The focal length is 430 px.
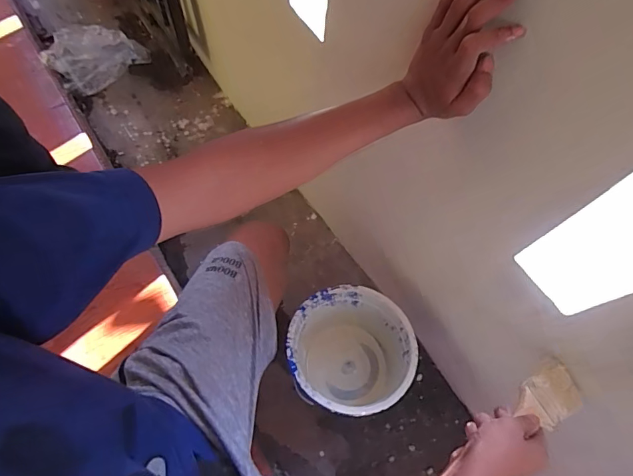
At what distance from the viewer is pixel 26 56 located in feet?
4.37

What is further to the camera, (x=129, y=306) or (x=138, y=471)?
(x=129, y=306)

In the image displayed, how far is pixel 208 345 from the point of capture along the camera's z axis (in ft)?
2.17

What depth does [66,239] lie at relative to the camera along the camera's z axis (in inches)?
11.01

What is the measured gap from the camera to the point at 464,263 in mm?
737

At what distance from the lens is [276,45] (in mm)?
1260

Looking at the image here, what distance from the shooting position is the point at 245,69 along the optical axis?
1357mm

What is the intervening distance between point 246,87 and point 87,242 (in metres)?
1.24

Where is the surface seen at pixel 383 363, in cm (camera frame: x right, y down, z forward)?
(14.6, 27.2, 94.2)

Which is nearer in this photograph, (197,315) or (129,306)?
(197,315)

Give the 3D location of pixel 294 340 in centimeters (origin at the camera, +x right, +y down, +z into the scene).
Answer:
(-4.1, 18.9, 79.3)

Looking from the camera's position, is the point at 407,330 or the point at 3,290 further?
the point at 407,330

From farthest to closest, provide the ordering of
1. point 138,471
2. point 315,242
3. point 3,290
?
point 315,242, point 138,471, point 3,290

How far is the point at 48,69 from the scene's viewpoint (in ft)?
4.16

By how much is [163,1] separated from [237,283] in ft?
3.06

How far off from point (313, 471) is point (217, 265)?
47.6cm

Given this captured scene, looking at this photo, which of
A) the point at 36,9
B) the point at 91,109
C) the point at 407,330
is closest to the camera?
the point at 407,330

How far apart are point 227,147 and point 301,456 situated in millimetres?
736

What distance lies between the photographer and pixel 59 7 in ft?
4.73

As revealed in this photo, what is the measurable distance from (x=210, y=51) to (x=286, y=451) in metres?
1.16

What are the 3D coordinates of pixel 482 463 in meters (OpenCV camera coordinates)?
(0.166, 0.225, 0.437)

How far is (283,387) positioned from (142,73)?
1078 millimetres

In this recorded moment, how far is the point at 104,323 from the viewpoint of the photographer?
96.5 cm
